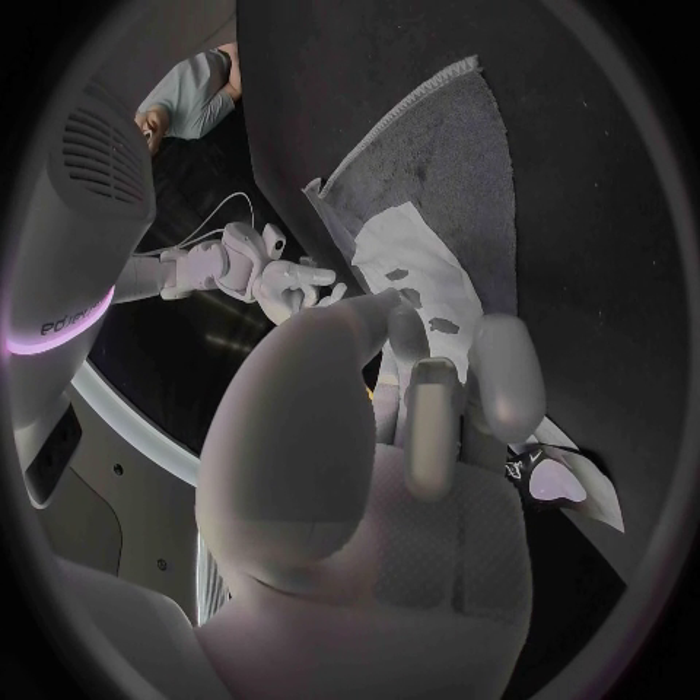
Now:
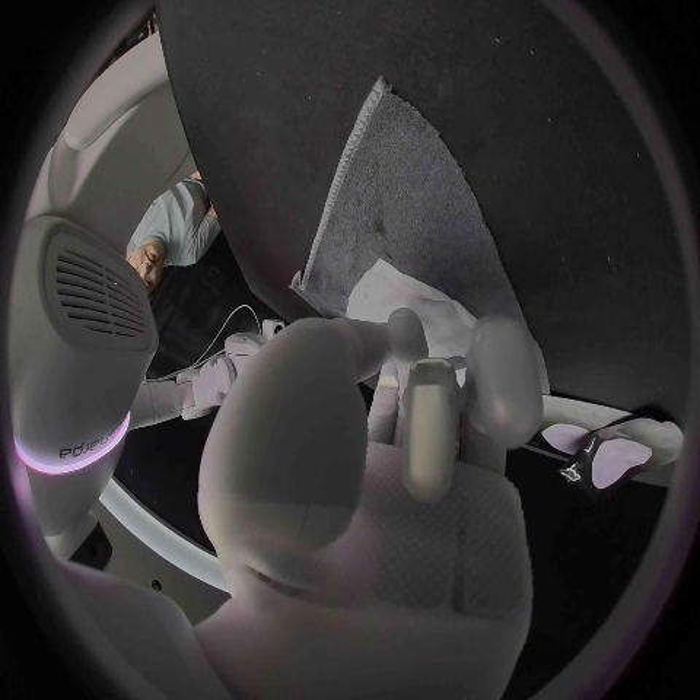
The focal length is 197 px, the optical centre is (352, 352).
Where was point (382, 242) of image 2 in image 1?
[418, 188]
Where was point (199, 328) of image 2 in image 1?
[190, 208]
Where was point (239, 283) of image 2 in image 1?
[242, 170]
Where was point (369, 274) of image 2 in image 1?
[393, 211]
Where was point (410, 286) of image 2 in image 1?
[429, 239]
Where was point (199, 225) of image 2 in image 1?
[211, 99]
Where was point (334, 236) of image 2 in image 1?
[371, 160]
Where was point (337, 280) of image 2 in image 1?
[358, 203]
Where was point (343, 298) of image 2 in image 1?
[358, 221]
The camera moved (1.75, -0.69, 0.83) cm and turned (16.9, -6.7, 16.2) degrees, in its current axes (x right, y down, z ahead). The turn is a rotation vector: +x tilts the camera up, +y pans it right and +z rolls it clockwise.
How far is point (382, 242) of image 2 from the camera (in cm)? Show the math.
Match in image 1: (418, 188)
Lens distortion: too large to triangulate
Estimated depth ≈ 13.1 cm
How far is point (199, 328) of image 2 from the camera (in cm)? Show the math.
Match in image 1: (190, 208)
Lens distortion: too large to triangulate
Estimated depth ≈ 105.5 cm
